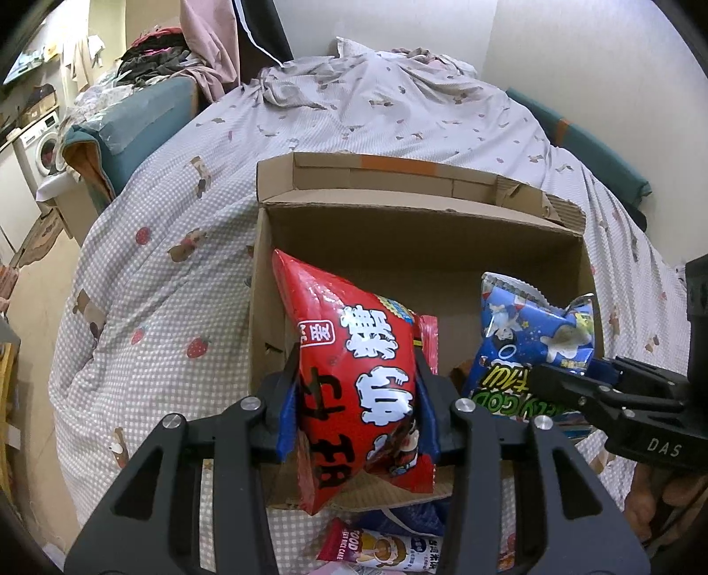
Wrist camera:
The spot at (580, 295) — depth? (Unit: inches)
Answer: 7.6
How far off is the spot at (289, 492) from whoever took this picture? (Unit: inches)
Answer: 4.8
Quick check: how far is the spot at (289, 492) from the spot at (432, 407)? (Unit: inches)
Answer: 4.5
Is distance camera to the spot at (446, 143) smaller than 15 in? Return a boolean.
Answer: false
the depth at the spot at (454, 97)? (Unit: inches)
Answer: 35.5
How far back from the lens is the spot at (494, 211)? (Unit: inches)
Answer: 7.7
